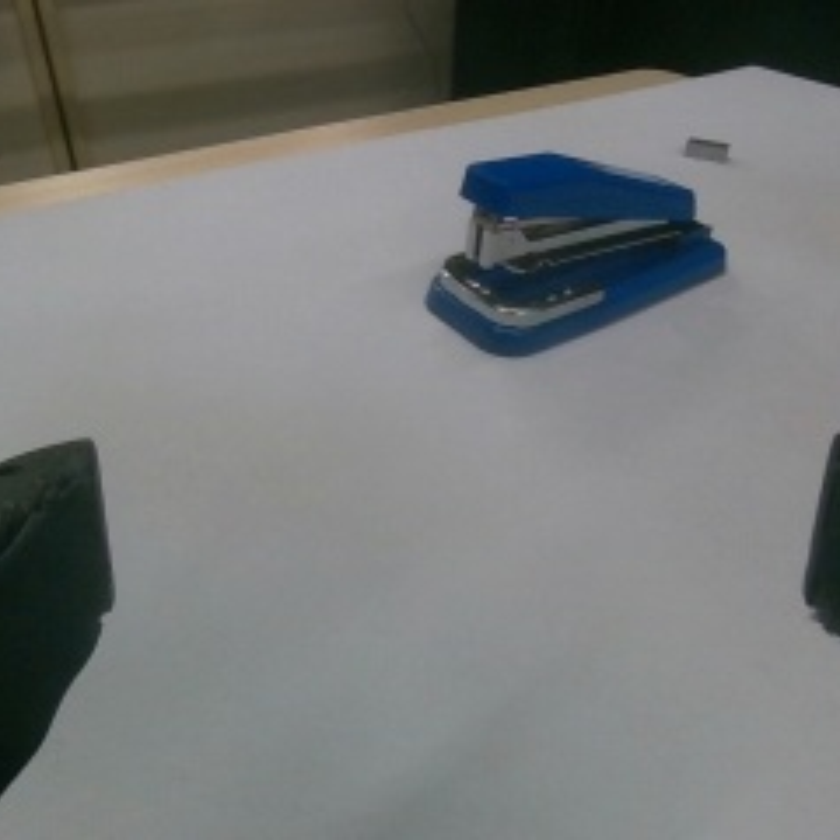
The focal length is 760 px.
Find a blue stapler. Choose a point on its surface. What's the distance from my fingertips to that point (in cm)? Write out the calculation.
Where the fingertips would meet: pixel (446, 470), depth ≈ 11.4 cm
Blue stapler: pixel (589, 243), depth ≈ 29.8 cm
Forward = object depth - fingertip depth = 29.8 - 11.4 = 18.4 cm
Right of the fingertips ≈ 7.2 cm
Down from the fingertips ≈ -7.7 cm
Total distance = √(forward² + right² + down²) = √(18.4² + 7.2² + (-7.7)²) = 21.2 cm
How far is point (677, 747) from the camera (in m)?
0.163
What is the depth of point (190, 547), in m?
0.205
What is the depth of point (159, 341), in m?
0.283
